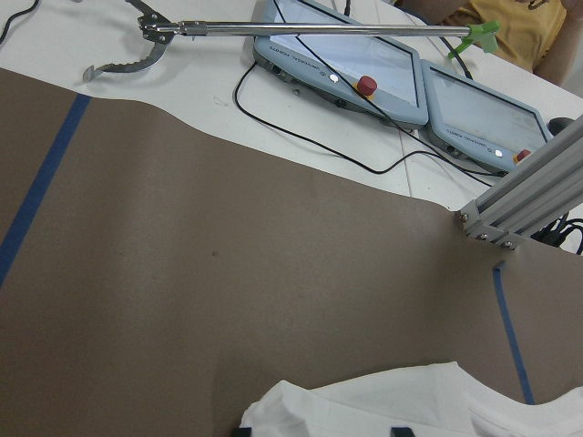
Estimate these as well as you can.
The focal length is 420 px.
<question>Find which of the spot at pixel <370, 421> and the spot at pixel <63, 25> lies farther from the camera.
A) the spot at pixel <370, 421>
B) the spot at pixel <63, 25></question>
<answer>B</answer>
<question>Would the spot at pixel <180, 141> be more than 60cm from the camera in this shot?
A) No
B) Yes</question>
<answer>A</answer>
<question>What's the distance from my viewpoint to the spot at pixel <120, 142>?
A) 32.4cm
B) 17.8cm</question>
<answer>A</answer>
